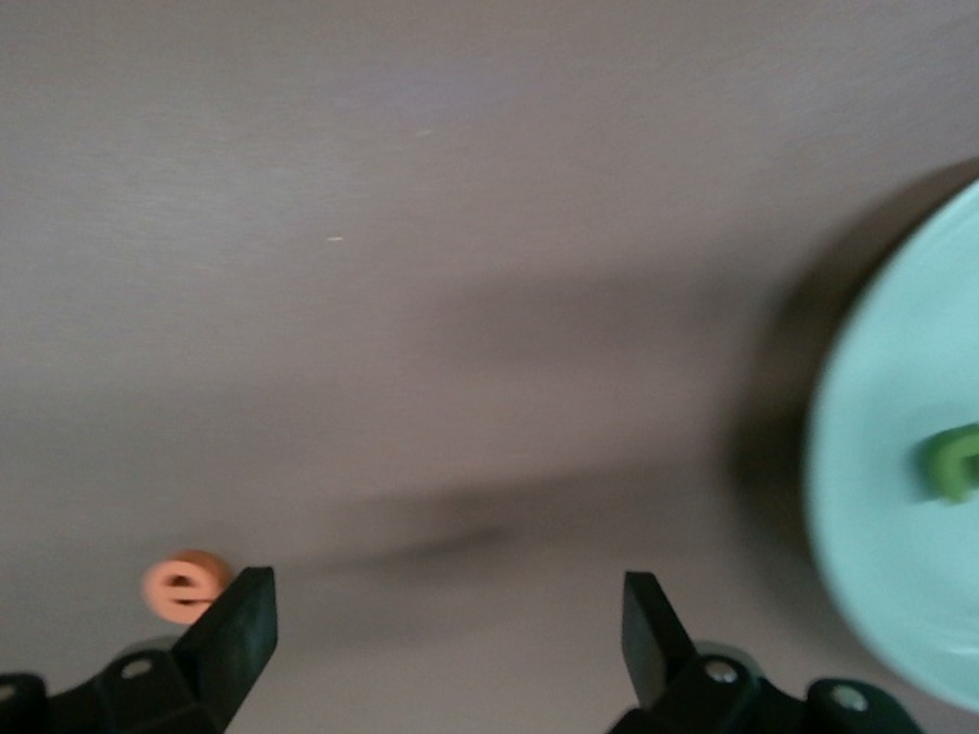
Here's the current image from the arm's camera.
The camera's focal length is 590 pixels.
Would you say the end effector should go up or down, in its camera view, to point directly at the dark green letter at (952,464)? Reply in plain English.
For pointing at the dark green letter at (952,464), the required shift in the wrist image is up.
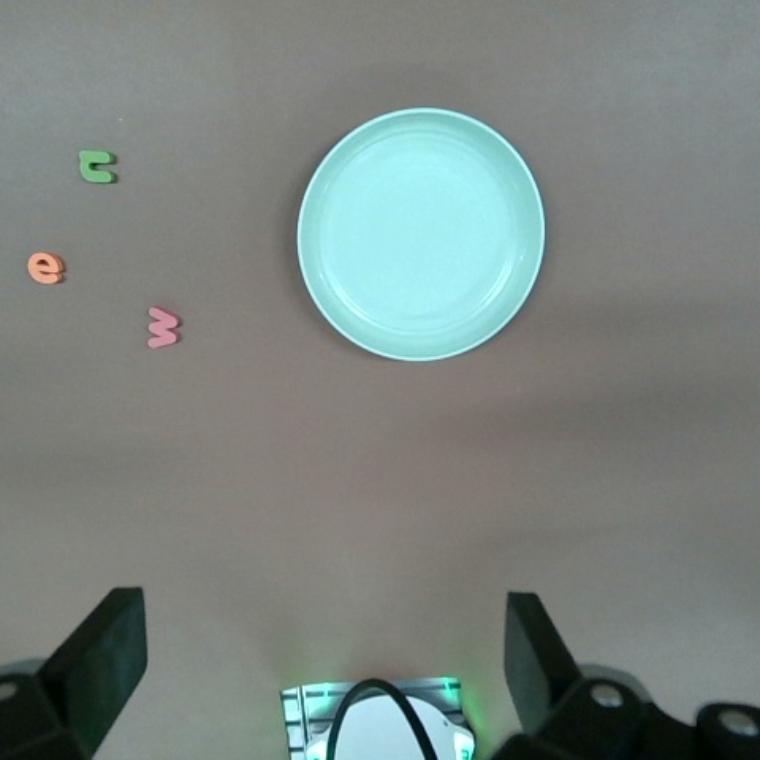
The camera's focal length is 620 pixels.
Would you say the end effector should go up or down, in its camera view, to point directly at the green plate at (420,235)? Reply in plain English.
For pointing at the green plate at (420,235), the required shift in the wrist image is up.
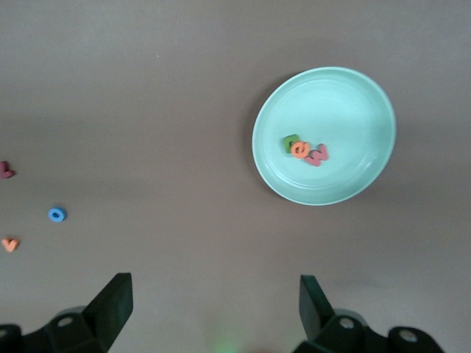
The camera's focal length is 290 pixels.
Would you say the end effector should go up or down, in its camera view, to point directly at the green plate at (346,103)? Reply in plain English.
For pointing at the green plate at (346,103), the required shift in the wrist image is up.
